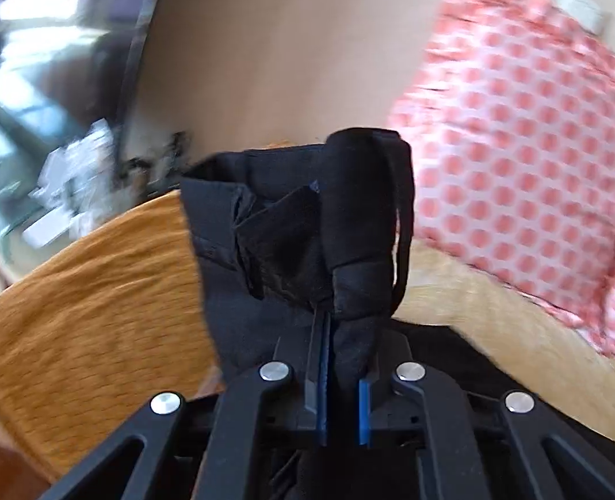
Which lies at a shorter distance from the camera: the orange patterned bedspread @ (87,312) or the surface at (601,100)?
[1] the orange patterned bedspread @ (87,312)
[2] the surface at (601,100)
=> 1
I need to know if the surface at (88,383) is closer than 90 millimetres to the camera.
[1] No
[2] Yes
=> 1
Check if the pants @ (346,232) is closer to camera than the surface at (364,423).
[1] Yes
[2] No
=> 2
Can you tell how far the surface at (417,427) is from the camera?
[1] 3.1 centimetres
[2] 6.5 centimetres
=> 2
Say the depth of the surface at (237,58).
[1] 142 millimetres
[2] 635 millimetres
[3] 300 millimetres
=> 2
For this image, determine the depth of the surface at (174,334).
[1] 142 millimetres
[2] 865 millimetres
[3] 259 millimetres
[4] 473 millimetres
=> 3
